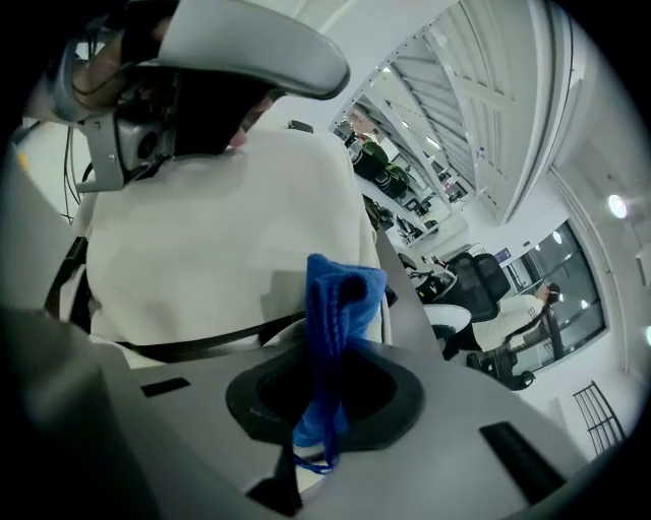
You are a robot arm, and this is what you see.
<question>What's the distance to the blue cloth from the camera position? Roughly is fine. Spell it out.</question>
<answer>eight centimetres</answer>
